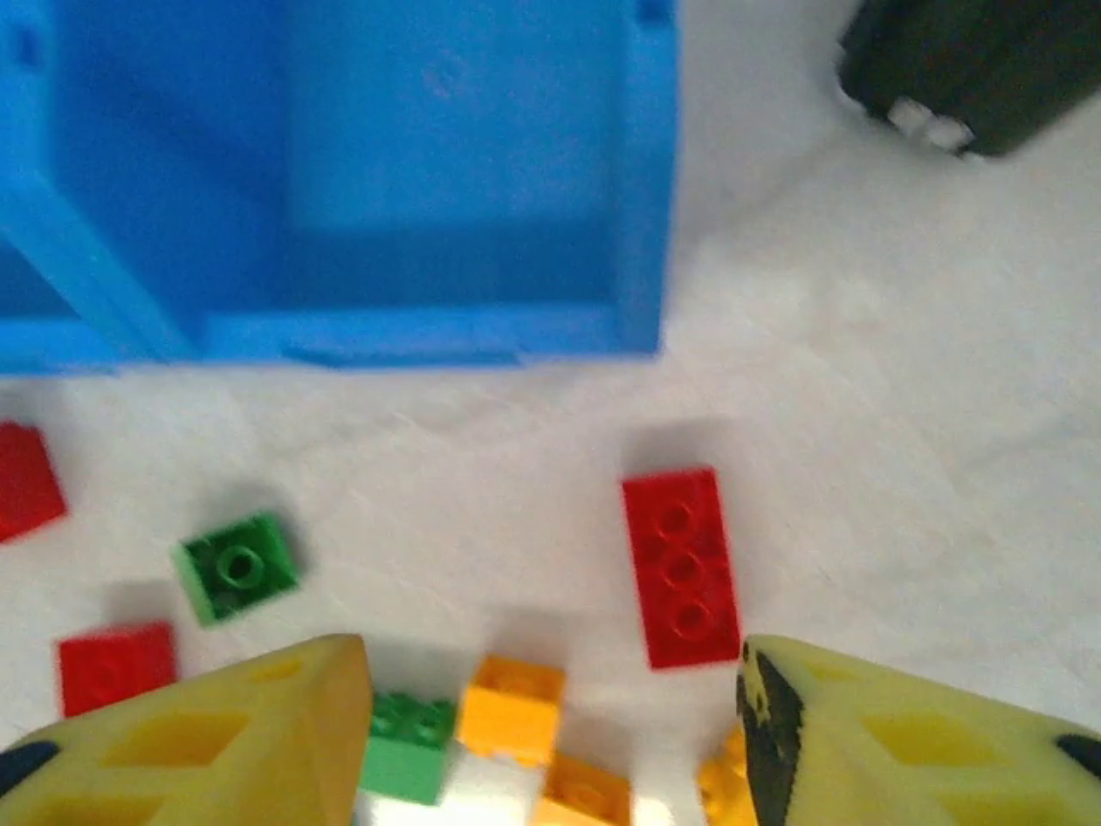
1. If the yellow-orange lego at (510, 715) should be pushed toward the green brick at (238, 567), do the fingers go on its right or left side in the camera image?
Right.
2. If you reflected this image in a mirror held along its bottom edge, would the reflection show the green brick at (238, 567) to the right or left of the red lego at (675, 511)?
Left.
